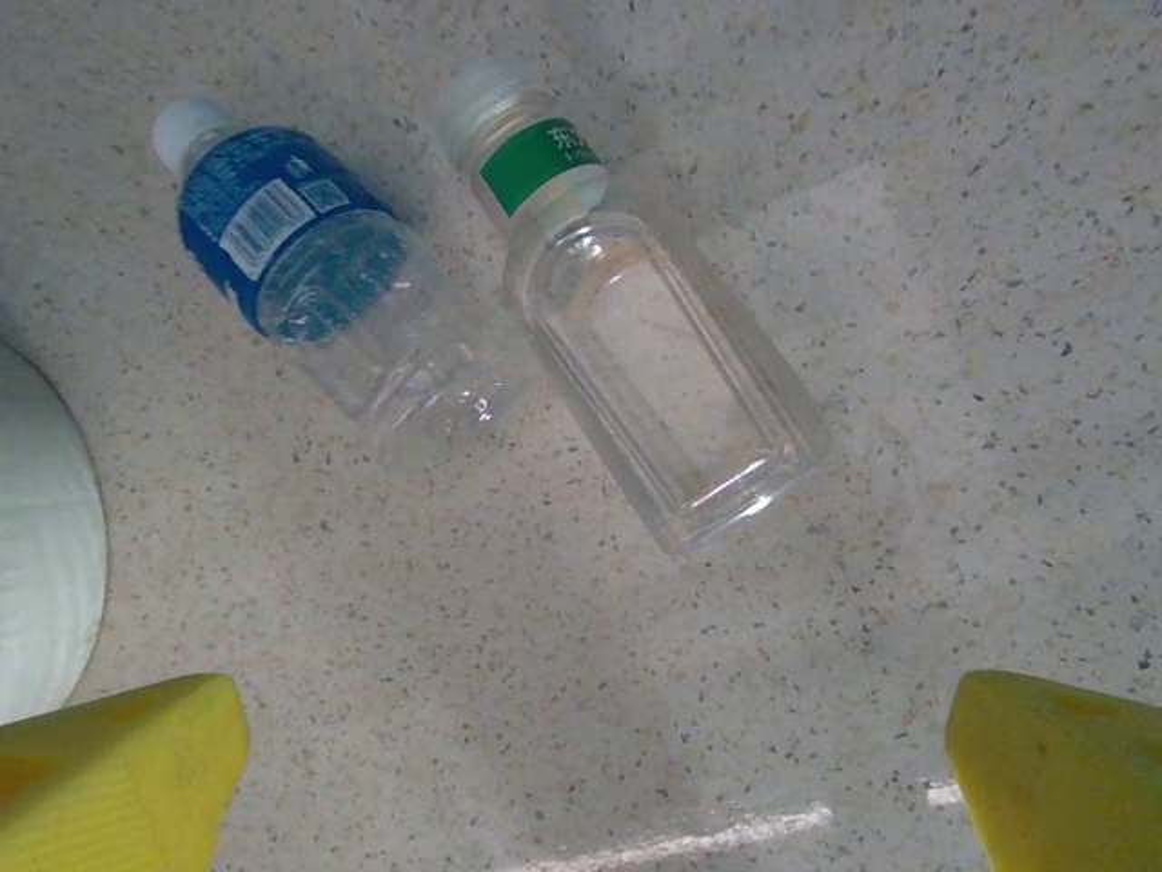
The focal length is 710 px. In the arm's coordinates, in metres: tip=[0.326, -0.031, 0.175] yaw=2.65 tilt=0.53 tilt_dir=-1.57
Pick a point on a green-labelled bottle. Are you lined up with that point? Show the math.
Green-labelled bottle: at (636, 335)
Where the gripper would land: (718, 542)
Error right in the image ≈ -0.017 m
Error up in the image ≈ 0.065 m
Image right, in the arm's axes = (cos(yaw), sin(yaw)) = (cos(2.65), sin(2.65)) = (-0.882, 0.472)
Image up, in the arm's axes = (-sin(yaw), cos(yaw)) = (-0.472, -0.882)
Move = error right · image right + error up · image up = -0.017 · (-0.882, 0.472) + 0.065 · (-0.472, -0.882) = (-0.016, -0.065) m
New position = tip + move = (0.326, -0.031) + (-0.016, -0.065) = (0.310, -0.096) m
Length of the move = √((-0.016)² + (-0.065)²) = 0.067 m
Lined up (within 0.02 m)? 0.067 ≥ 0.02, so no
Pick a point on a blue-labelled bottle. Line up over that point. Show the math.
Blue-labelled bottle: at (300, 246)
Where the gripper would land: (718, 542)
Error right in the image ≈ -0.122 m
Error up in the image ≈ 0.098 m
Image right, in the arm's axes = (cos(yaw), sin(yaw)) = (cos(2.65), sin(2.65)) = (-0.882, 0.472)
Image up, in the arm's axes = (-sin(yaw), cos(yaw)) = (-0.472, -0.882)
Move = error right · image right + error up · image up = -0.122 · (-0.882, 0.472) + 0.098 · (-0.472, -0.882) = (0.061, -0.144) m
New position = tip + move = (0.326, -0.031) + (0.061, -0.144) = (0.387, -0.175) m
Length of the move = √(0.061² + (-0.144)²) = 0.156 m
Lined up already (within 0.02 m)? 0.156 ≥ 0.02, so no
